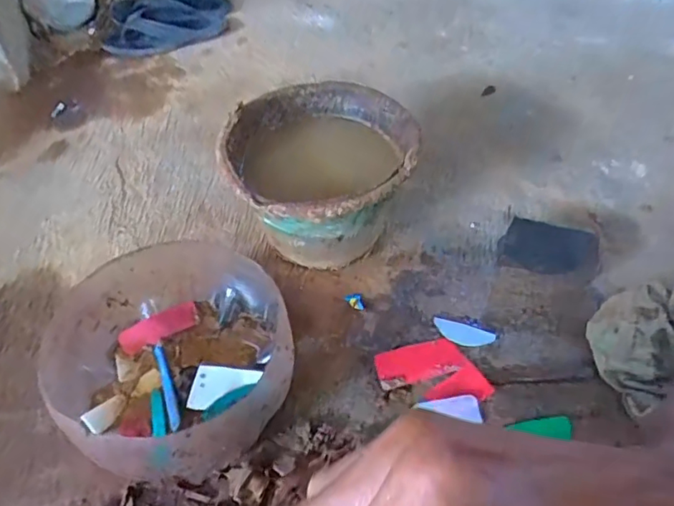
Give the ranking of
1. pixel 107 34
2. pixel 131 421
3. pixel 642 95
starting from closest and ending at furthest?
pixel 131 421
pixel 642 95
pixel 107 34

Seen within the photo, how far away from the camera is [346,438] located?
60.2 centimetres

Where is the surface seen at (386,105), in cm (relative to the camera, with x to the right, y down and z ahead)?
(6.7, -19.8, 74.5)

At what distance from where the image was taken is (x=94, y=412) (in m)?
0.601

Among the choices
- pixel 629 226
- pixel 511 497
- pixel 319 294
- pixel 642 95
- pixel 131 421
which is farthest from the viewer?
pixel 642 95

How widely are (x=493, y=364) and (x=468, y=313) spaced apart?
7.8 centimetres

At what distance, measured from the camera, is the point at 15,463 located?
59.3 cm

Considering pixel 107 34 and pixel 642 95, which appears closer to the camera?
pixel 642 95

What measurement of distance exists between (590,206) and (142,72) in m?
0.866

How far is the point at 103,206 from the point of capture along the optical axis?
86.2 centimetres

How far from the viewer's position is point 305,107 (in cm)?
79.6

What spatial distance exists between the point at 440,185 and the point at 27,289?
608 mm

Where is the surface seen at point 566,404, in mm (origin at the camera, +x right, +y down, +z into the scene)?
(259, 171, 621)

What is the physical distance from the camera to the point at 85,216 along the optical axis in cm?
84.6

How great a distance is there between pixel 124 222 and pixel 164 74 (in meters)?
0.420

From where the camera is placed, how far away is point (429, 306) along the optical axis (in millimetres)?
712

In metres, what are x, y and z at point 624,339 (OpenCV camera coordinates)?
(0.333, 0.100, 0.636)

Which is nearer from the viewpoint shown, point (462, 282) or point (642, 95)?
point (462, 282)

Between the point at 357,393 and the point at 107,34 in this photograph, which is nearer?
the point at 357,393

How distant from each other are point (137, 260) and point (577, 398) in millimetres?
523

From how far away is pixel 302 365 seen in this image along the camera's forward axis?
2.188 feet

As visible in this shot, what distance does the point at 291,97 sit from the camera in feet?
2.523

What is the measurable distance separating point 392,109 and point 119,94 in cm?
58.8
